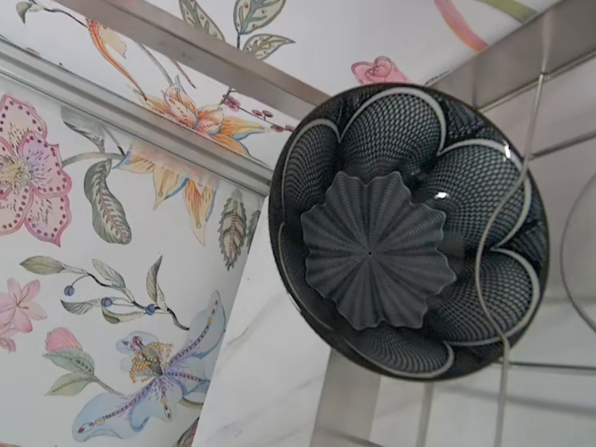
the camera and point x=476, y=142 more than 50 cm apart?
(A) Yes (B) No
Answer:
(B)
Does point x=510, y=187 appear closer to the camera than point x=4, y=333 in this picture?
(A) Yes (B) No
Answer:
(A)
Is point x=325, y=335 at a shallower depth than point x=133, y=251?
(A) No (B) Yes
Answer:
(B)
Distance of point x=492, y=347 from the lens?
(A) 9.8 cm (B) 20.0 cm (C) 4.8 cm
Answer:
(B)
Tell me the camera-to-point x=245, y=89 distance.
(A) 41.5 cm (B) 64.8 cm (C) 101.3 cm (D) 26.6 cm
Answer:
(D)
